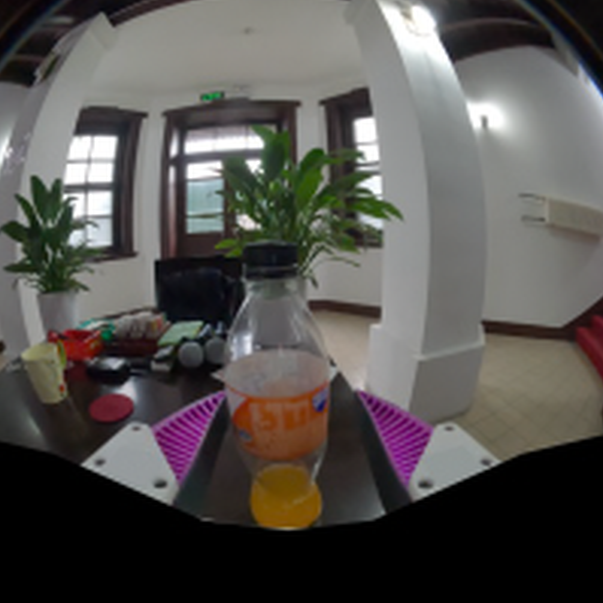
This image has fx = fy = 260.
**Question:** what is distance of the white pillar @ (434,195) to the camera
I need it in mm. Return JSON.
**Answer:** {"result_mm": 974}

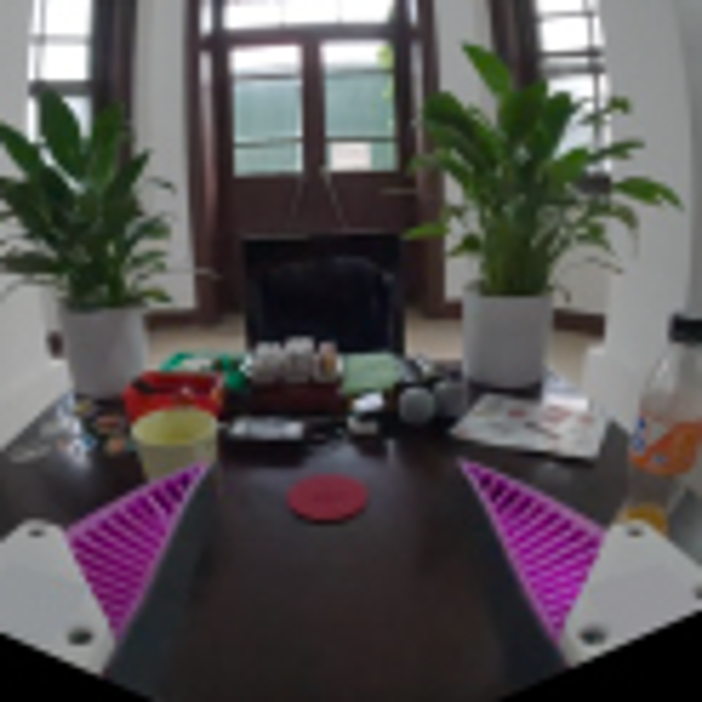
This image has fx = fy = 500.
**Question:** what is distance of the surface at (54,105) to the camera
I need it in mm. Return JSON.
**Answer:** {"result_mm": 623}

